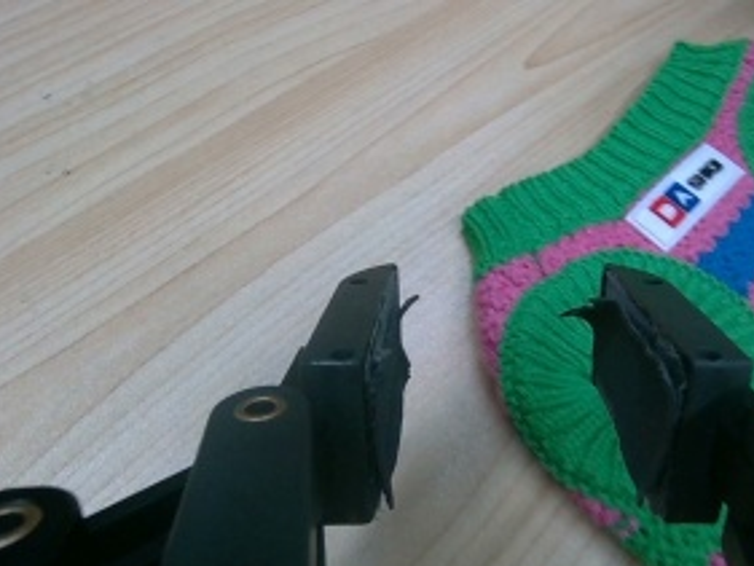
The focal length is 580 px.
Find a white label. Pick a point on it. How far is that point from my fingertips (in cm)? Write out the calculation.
Where the fingertips would meet: at (511, 332), depth ≈ 11.2 cm
White label: at (666, 213), depth ≈ 15.5 cm
Forward = object depth − fingertip depth = 15.5 − 11.2 = 4.3 cm
Right of the fingertips ≈ 4.5 cm
Down from the fingertips ≈ -3.1 cm
Straight-line distance = √(forward² + right² + down²) = √(4.3² + 4.5² + (-3.1)²) = 7.0 cm
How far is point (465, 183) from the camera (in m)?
0.16
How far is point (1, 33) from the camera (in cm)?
17.4
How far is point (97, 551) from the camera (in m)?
0.06
